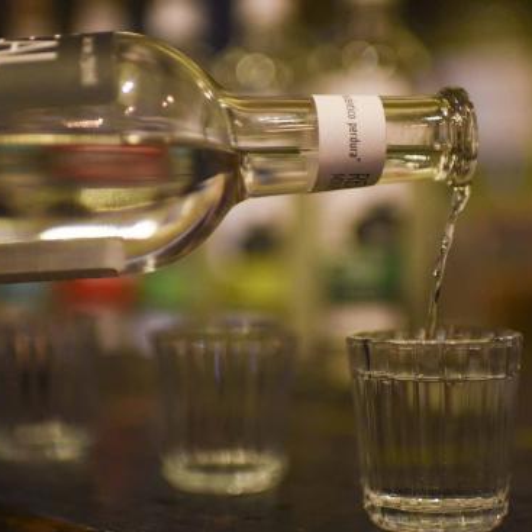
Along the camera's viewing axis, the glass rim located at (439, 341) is 460 mm out.
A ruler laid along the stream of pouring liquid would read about 49 mm.
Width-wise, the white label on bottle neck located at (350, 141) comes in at 20 mm.
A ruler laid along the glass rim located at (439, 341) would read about 52 mm.
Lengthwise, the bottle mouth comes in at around 31 mm.
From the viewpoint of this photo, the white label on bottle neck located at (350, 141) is 487 mm away.
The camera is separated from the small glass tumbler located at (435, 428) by 458 mm.
